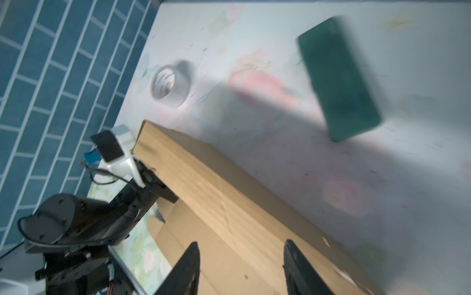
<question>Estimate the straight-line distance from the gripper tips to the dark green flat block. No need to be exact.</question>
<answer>roughly 30 cm</answer>
